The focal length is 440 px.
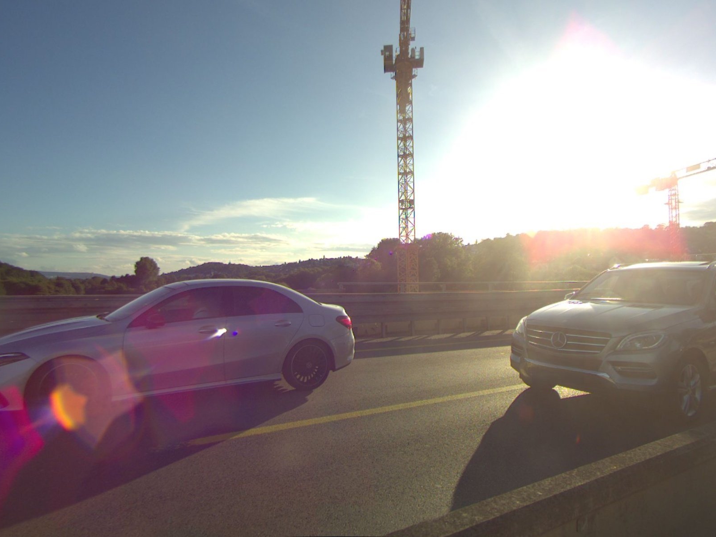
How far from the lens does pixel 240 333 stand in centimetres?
537

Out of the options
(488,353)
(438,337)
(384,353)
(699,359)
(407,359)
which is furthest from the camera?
(438,337)

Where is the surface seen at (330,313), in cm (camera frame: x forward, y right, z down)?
(605, -39, 60)

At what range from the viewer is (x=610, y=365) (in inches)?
217

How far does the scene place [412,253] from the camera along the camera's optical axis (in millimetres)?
63854

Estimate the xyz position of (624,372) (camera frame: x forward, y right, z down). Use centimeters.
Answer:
(557, 329, 124)

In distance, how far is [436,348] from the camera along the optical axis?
31.6 feet

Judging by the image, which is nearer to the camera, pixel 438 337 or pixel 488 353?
pixel 488 353

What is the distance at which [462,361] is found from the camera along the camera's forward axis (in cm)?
786

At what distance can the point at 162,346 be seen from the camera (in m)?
4.85

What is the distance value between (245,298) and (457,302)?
8606 mm

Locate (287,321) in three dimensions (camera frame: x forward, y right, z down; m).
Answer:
(5.72, -0.92, 0.66)

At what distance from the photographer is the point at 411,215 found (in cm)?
6400

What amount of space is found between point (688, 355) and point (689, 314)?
18.5 inches

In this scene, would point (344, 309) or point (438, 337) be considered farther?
point (438, 337)

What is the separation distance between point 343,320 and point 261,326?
1216 millimetres

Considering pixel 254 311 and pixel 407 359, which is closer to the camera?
pixel 254 311

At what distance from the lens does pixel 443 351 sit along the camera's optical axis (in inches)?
351

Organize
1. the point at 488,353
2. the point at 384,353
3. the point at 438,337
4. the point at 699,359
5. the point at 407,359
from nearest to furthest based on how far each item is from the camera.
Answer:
the point at 699,359 → the point at 384,353 → the point at 407,359 → the point at 488,353 → the point at 438,337

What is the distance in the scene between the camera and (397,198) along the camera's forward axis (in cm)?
6355

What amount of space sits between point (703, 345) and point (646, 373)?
658mm

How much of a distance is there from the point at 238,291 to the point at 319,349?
131cm

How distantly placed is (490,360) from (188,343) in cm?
552
